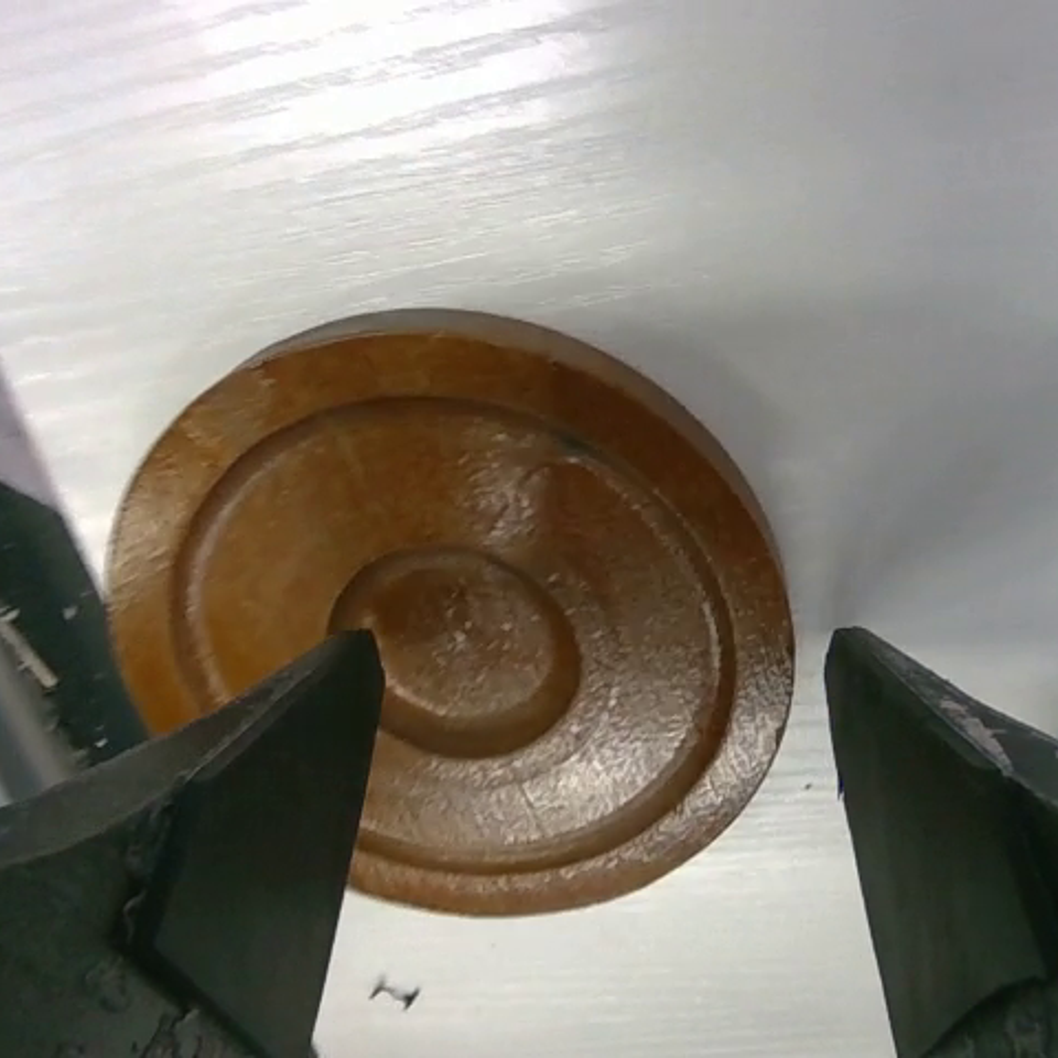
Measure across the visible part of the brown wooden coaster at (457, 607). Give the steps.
Real size ≈ 10.8 cm
Edges: (199, 398), (734, 812)
Size in the image = √((734 - 199)² + (812 - 398)²) = 676 px
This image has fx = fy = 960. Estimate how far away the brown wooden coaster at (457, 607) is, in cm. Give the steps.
Depth = focal length × real size / size in the image = 960 × 10.8 / 676 = 15.3 cm
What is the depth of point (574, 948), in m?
0.192
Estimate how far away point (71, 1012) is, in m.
0.064
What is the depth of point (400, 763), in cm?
16.3
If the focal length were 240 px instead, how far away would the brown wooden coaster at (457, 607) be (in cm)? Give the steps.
Depth = focal length × real size / size in the image = 240 × 10.8 / 676 = 3.8 cm
